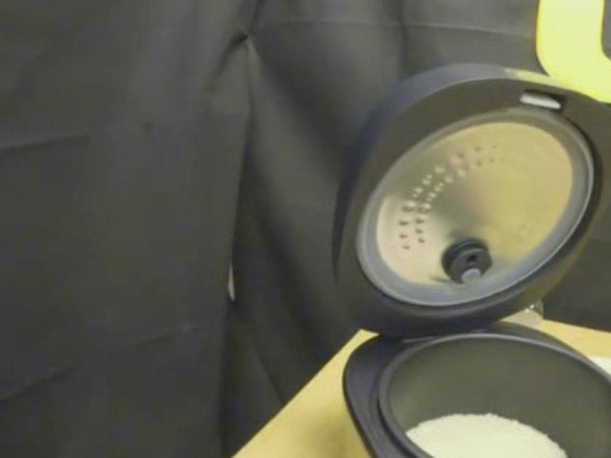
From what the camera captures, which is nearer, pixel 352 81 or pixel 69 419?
pixel 69 419

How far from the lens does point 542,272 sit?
376 millimetres

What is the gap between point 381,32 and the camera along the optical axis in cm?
78.8

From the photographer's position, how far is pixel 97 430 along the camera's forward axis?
689 millimetres

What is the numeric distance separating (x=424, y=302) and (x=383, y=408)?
0.377ft

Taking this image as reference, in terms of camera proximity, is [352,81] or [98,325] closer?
[98,325]

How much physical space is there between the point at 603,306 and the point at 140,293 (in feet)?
2.73

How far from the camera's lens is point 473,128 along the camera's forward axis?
0.29 metres

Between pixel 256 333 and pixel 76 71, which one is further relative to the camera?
pixel 256 333

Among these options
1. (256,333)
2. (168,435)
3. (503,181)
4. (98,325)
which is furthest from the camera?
(256,333)

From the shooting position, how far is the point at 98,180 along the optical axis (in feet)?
2.21

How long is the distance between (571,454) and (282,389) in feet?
2.70

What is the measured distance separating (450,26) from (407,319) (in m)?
0.64

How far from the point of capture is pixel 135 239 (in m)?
0.75

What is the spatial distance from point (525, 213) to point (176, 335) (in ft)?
2.26

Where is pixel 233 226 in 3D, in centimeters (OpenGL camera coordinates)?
(-14.5, 0.8, -91.1)

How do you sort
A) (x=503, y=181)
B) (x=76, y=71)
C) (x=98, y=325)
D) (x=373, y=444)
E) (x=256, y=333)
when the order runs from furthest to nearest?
1. (x=256, y=333)
2. (x=98, y=325)
3. (x=76, y=71)
4. (x=503, y=181)
5. (x=373, y=444)

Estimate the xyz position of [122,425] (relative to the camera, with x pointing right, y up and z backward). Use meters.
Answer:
(-0.363, -0.389, -0.734)

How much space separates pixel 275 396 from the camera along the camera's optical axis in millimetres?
1072

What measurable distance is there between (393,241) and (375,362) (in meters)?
0.12

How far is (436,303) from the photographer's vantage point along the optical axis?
0.38m

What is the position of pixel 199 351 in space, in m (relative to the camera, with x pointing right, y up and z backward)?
(-0.223, -0.267, -0.876)

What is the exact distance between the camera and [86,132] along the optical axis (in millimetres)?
639
